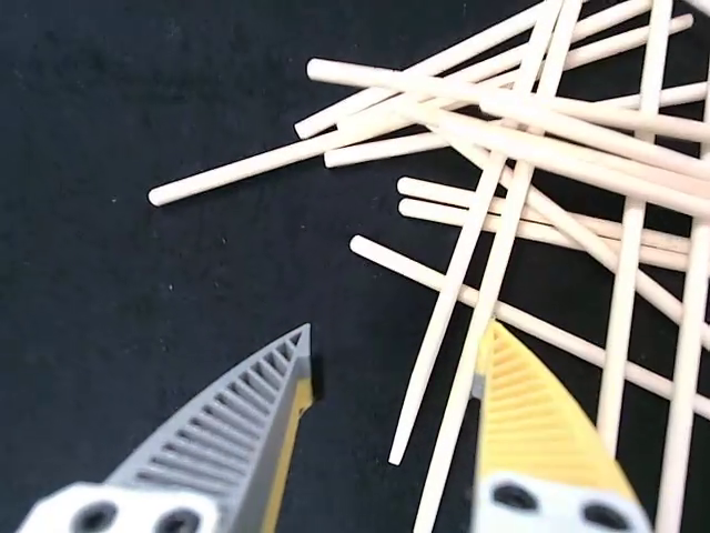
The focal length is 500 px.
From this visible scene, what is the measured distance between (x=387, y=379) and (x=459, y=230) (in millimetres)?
55

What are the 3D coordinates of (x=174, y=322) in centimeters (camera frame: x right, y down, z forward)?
(-5.8, 2.2, 17.4)

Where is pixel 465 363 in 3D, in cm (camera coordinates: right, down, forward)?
(3.9, 3.3, 15.9)

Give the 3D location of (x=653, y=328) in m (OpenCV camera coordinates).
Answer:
(0.099, 0.022, 0.161)

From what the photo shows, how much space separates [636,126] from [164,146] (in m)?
0.154

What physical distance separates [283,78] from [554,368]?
0.442ft

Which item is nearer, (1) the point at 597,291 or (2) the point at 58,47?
(1) the point at 597,291

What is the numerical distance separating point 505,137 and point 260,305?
0.311ft

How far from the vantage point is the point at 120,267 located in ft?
0.584

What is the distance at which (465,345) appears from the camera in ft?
0.526

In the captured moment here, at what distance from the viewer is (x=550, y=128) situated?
144mm

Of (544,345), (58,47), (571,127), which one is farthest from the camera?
(58,47)

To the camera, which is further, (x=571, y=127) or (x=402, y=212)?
(x=402, y=212)

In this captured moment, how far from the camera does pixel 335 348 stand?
0.169m

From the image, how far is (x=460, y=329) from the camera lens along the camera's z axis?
0.166 meters

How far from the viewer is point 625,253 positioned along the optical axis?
6.18 inches

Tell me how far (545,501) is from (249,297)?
0.119 m

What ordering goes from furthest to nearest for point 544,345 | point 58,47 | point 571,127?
point 58,47 > point 544,345 > point 571,127

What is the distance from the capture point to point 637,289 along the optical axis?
0.520 feet

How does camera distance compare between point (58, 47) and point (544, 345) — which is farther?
point (58, 47)

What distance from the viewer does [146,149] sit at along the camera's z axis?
18.1 cm

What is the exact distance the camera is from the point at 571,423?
0.303ft

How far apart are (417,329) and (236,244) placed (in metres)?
0.068
